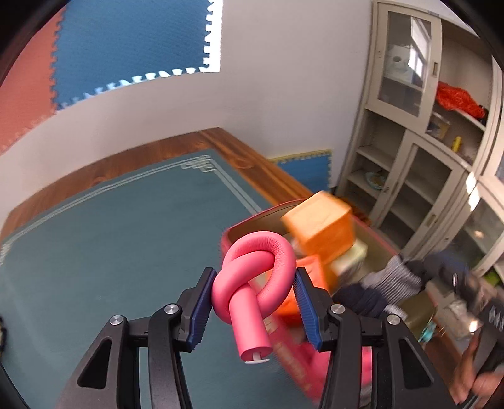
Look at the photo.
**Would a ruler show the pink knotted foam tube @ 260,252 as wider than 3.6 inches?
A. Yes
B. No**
B

